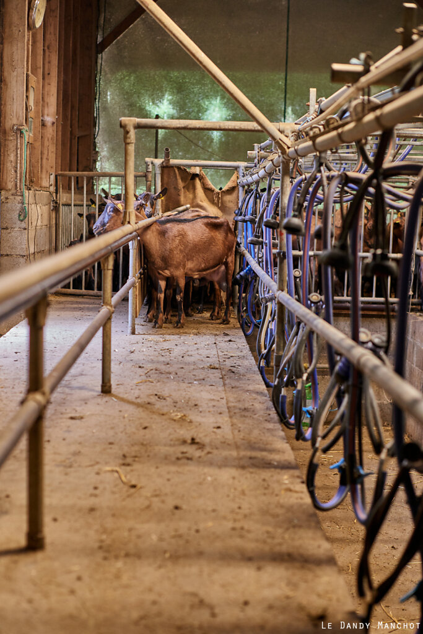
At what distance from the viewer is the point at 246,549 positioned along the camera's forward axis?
187 centimetres

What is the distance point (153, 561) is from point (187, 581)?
129mm

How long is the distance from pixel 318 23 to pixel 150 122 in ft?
37.7

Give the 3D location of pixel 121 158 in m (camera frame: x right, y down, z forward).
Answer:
(-2.04, -3.57, 14.51)

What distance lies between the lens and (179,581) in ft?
5.54

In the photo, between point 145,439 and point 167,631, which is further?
point 145,439

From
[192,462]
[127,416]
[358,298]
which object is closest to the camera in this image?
[358,298]

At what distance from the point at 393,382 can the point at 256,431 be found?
5.03 ft

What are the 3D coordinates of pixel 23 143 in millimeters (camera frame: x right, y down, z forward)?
(-2327, -2147, 7984)

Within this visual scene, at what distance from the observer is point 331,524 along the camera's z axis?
15.5ft

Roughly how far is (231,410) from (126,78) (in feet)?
42.0

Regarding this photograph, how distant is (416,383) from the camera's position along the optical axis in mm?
6281

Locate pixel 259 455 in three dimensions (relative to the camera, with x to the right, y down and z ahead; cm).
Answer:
(20, 58, 267)

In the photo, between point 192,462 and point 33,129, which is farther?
point 33,129

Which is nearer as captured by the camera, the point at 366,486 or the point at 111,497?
the point at 111,497

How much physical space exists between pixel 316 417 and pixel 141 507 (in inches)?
31.7

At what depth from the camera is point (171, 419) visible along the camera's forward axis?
314 cm

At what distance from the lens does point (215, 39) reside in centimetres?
1469

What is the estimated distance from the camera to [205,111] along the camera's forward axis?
14.9m

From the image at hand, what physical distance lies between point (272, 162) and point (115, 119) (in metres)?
11.0

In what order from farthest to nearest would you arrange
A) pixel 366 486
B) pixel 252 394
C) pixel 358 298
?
1. pixel 366 486
2. pixel 252 394
3. pixel 358 298

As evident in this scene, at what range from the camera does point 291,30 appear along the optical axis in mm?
14703

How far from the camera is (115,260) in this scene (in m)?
9.99
